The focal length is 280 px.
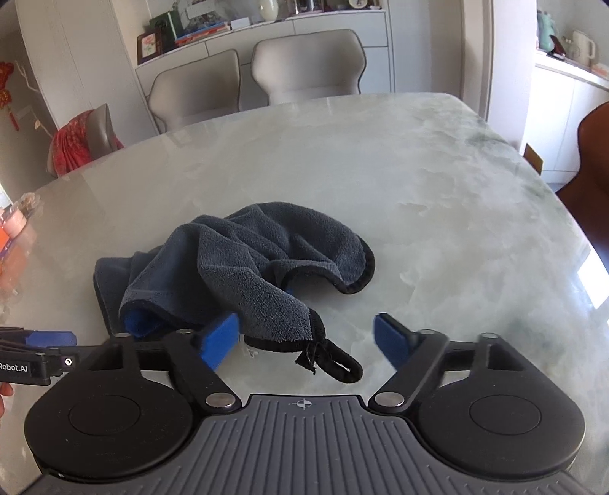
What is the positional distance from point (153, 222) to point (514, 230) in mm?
462

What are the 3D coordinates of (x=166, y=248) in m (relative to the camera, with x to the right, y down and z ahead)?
(-0.127, 0.001, 0.243)

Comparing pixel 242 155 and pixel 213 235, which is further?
pixel 242 155

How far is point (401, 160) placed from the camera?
0.368m

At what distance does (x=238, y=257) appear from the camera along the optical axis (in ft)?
0.749

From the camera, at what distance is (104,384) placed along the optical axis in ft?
0.172

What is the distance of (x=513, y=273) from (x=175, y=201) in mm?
441

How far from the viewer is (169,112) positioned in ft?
3.479

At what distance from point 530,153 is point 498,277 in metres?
1.303

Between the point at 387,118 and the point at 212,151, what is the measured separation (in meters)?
0.326

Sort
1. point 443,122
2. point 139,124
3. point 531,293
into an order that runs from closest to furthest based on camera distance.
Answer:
point 531,293, point 443,122, point 139,124

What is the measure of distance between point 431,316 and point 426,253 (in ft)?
0.222

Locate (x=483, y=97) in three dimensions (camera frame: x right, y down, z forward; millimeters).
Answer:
(812, -683, 972)

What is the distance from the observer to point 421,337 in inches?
3.55

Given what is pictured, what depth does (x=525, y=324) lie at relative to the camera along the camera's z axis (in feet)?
0.597

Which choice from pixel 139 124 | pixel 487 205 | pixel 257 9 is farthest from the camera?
pixel 139 124

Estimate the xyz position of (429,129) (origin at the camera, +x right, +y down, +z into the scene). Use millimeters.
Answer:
(214, -202, 424)

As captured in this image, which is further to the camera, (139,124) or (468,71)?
(139,124)

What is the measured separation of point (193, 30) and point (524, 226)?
67.50 inches

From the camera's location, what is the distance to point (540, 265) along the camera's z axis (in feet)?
0.705

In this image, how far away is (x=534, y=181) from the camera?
29.9 cm

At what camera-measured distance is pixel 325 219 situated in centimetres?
27.3
